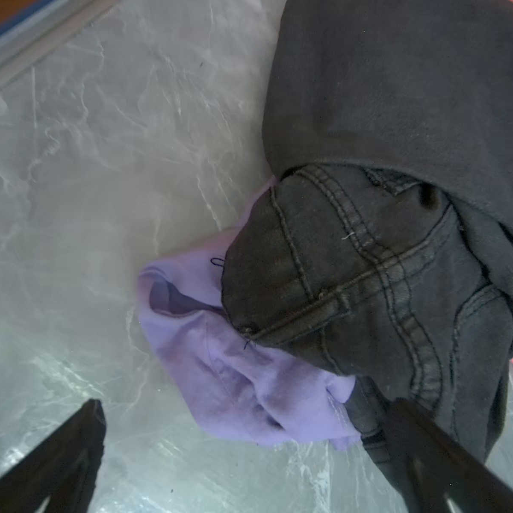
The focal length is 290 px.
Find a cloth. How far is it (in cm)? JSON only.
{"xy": [257, 396], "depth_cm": 17.7}
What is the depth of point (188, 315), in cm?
18.1
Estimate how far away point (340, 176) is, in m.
0.158
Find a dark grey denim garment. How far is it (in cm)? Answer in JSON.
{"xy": [470, 169], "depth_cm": 16.5}
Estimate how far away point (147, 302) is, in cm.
17.5
